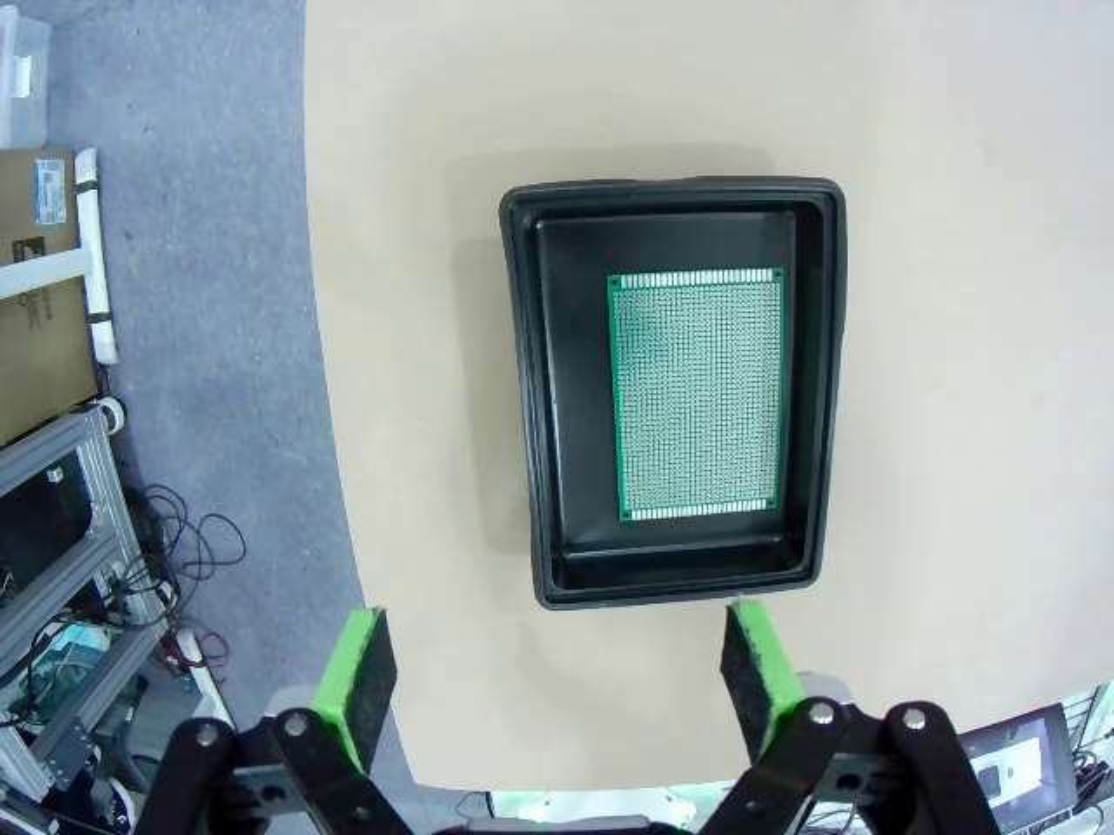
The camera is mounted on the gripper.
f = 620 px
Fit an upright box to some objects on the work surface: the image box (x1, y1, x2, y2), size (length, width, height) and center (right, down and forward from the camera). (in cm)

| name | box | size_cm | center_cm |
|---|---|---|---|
| black plastic tray | [500, 177, 846, 609] | [18.9, 13.8, 3.2] | [5.4, -0.7, 26.7] |

